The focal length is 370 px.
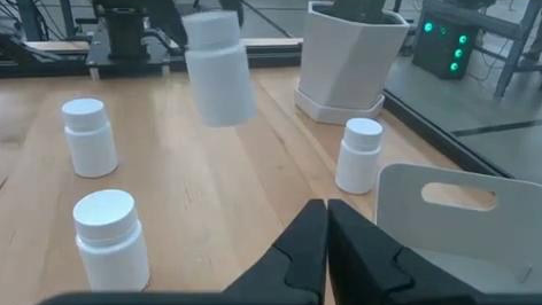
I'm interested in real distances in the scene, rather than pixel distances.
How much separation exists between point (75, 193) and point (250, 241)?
17.7 cm

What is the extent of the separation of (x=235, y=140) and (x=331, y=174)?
128mm

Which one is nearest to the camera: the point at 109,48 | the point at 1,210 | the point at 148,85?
the point at 1,210

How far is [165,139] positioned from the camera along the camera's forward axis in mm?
454

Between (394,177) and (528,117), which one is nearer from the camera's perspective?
(394,177)

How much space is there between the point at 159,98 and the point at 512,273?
1.584ft

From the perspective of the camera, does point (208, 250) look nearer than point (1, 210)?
Yes

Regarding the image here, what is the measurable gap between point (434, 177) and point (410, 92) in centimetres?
304.6

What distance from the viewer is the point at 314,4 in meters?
0.514

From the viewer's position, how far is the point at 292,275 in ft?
0.205

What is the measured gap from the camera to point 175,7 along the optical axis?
0.822 feet

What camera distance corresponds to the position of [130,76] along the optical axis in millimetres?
617

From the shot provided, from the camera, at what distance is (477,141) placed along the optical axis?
241.1 cm

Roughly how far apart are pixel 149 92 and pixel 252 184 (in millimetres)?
272

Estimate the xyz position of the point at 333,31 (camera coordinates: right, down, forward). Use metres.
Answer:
(0.078, -0.150, 0.460)

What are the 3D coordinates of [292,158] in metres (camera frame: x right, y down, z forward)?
(0.025, 0.007, 0.435)

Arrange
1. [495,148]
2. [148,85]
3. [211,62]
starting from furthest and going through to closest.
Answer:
[495,148]
[148,85]
[211,62]

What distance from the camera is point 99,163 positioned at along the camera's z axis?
0.377 metres

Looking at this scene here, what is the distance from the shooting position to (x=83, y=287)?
0.888 feet

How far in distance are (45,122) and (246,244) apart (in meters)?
0.324

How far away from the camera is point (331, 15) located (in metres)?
0.508

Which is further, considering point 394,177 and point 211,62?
point 394,177

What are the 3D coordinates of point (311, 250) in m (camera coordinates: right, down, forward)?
(0.008, 0.019, 0.072)
